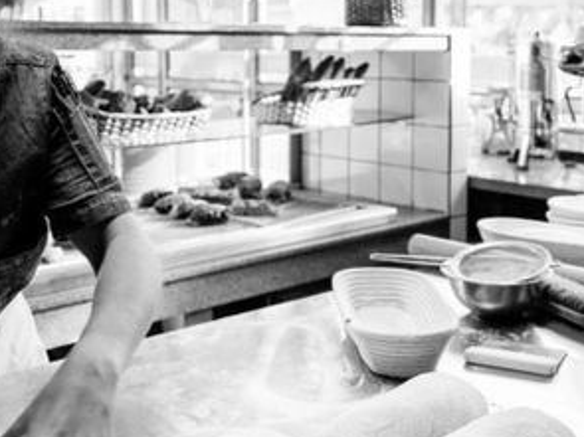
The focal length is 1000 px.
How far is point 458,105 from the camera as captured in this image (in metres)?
3.67

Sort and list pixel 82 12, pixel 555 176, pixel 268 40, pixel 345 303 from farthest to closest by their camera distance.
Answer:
pixel 82 12, pixel 555 176, pixel 268 40, pixel 345 303

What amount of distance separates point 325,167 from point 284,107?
74cm

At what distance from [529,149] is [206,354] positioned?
2737 mm

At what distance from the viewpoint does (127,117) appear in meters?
2.89

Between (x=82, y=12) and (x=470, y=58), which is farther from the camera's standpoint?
(x=82, y=12)

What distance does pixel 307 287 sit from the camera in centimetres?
349

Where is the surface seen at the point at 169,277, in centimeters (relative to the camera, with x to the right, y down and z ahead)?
(-35, 17, 287)

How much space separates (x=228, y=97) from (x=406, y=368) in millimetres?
4133

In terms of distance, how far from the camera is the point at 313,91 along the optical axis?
11.0ft

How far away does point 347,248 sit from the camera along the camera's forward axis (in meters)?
3.38

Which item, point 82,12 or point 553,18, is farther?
point 82,12

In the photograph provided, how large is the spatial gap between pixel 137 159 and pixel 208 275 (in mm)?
861

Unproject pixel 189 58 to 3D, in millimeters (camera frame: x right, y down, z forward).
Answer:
(-595, -925, 5838)

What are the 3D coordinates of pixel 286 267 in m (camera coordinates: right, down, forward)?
(-0.02, 0.16, 3.18)

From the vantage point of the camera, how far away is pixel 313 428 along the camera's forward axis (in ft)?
4.20

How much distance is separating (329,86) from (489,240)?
1470 mm

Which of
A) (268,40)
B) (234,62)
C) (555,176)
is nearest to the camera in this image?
(268,40)

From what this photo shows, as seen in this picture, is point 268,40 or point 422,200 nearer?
point 268,40

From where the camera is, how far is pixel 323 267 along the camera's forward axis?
3306 mm

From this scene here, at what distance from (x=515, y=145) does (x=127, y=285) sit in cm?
309

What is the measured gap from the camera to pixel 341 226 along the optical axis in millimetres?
3366

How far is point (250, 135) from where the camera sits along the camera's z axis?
324 cm
